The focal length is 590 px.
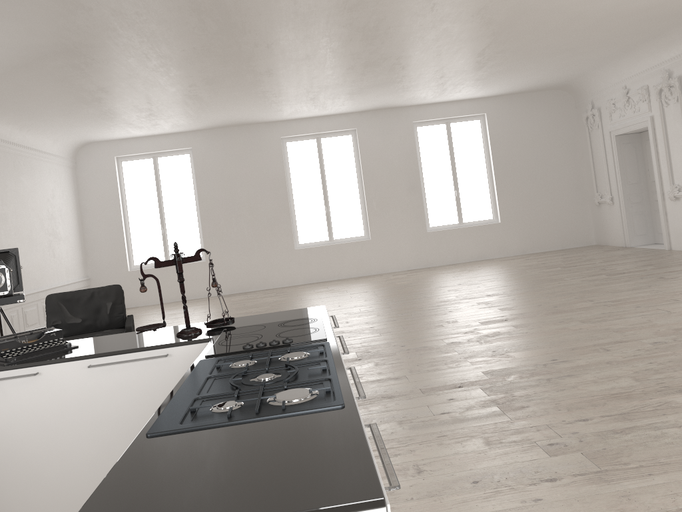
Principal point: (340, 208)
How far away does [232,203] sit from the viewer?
44.5 feet

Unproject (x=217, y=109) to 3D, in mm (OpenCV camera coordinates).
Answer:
(-2424, -1944, 11550)

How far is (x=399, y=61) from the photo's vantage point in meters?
9.60

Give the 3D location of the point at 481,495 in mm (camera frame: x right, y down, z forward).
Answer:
(665, 1353, 2780)

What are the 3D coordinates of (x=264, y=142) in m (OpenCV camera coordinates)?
(-1.77, -1.54, 13.65)

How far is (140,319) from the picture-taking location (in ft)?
35.9

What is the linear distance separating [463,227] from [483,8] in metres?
7.16

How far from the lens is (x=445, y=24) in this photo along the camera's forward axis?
7.98m

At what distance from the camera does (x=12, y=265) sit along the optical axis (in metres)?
6.51

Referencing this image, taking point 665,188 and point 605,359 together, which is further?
point 665,188

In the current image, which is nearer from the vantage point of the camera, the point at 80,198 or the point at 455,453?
the point at 455,453

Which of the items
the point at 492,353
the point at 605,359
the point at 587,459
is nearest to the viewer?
the point at 587,459

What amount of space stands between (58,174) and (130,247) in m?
2.26

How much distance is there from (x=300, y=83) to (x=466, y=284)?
451cm

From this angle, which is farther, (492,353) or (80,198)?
(80,198)

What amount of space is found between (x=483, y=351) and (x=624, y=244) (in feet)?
28.9

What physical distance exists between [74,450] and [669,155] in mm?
11190

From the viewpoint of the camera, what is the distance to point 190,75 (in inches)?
349

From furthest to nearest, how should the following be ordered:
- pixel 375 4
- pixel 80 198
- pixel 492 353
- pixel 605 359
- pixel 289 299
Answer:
pixel 80 198 → pixel 289 299 → pixel 375 4 → pixel 492 353 → pixel 605 359

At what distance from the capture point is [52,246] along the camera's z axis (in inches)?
457

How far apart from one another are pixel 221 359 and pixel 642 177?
12582 millimetres

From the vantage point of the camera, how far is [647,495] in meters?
2.59

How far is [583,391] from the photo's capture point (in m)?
4.02
